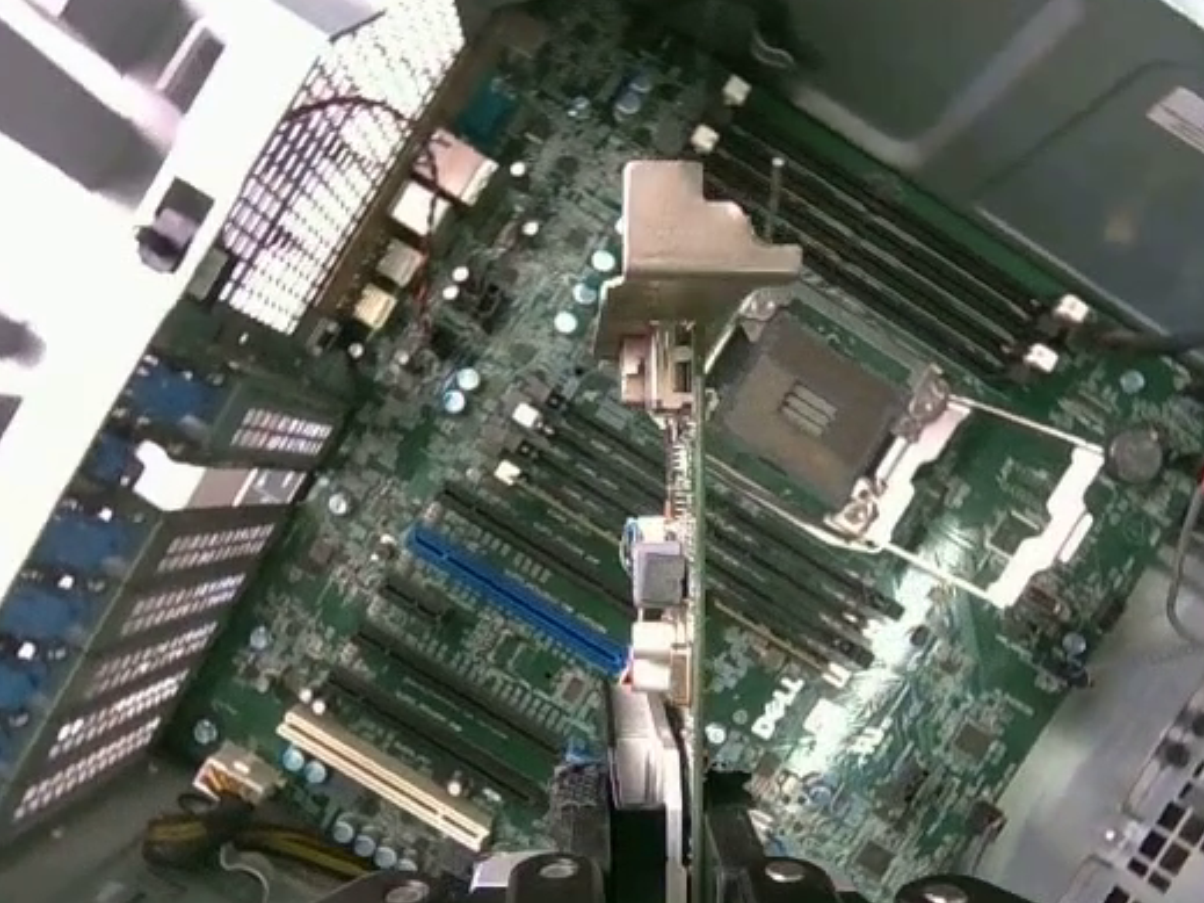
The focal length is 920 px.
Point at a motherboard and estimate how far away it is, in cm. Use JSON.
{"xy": [421, 660], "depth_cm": 34.2}
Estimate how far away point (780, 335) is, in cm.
33.6
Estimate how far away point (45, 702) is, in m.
0.23
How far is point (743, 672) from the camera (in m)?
0.34
